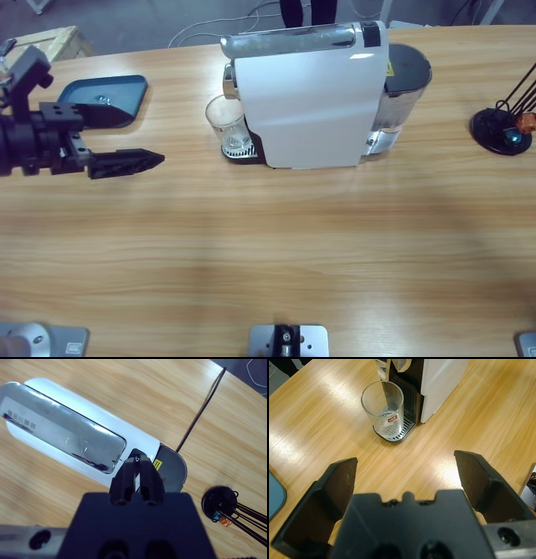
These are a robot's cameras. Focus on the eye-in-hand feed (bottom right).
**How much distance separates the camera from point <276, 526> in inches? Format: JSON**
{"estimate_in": 10.3}

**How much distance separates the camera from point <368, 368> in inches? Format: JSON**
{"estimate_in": 14.3}

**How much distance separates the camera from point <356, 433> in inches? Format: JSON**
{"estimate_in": 12.4}

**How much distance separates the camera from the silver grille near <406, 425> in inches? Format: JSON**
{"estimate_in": 11.4}

